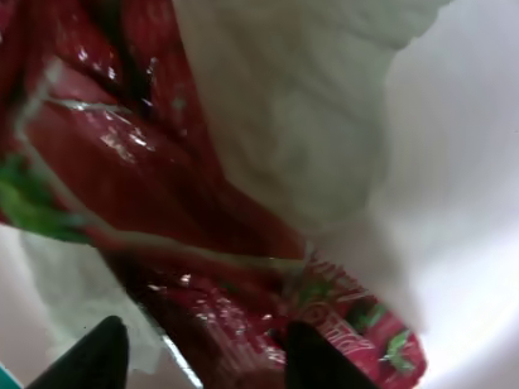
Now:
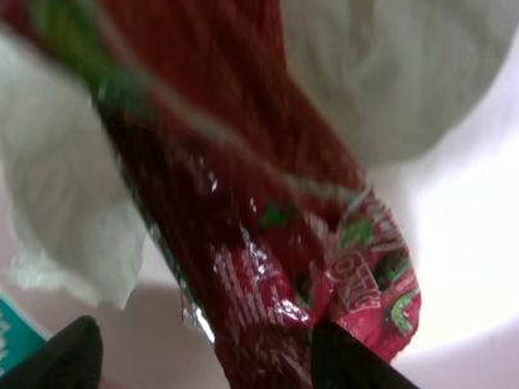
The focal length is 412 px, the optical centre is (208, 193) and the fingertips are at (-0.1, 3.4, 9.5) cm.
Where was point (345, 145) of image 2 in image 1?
[282, 218]
